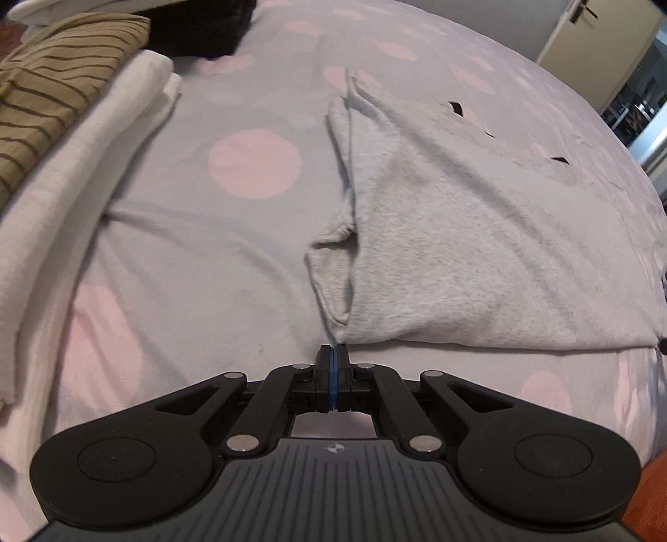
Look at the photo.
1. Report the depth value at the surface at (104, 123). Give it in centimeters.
roughly 12.5 centimeters
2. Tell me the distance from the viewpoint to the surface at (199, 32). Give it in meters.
roughly 0.246 meters
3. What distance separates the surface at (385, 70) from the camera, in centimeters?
roughly 32.9 centimeters
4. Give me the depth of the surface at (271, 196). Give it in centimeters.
roughly 19.8 centimeters
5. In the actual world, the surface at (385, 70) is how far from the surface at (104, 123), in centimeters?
roughly 33.5 centimeters
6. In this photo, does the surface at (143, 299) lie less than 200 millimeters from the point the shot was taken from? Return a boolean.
true
